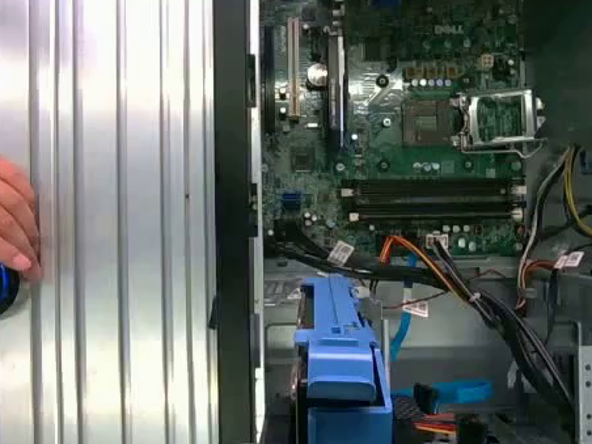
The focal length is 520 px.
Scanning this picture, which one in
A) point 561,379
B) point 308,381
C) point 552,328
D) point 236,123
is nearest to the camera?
point 308,381

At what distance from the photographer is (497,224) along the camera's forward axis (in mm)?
456

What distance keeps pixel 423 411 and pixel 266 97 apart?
0.944 ft

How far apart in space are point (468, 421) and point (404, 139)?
0.802ft

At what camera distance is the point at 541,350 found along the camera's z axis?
14.59 inches

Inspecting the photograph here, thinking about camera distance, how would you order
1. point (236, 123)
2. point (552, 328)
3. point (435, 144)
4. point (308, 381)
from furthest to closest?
point (435, 144)
point (552, 328)
point (236, 123)
point (308, 381)

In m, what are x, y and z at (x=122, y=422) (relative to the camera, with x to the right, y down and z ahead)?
(-0.157, 0.182, 0.472)

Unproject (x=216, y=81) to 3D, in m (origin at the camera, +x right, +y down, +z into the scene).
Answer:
(-0.045, -0.081, 0.299)

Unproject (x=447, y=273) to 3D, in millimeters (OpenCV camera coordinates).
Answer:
(119, 40, 407)

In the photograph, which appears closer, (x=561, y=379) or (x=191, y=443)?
(x=561, y=379)

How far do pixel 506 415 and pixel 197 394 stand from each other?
280 millimetres

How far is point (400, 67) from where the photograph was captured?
458 mm

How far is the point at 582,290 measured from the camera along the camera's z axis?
366 mm

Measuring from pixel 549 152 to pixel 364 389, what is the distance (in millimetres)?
409

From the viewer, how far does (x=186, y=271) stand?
47.2cm

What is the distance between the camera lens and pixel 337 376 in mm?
131

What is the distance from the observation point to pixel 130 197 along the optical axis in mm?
474

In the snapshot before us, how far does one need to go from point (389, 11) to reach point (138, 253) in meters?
0.313

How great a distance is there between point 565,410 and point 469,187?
0.192 metres

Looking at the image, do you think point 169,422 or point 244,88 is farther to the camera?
point 169,422

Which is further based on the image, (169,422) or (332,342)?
(169,422)

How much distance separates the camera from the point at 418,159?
1.499 feet

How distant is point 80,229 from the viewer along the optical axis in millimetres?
474
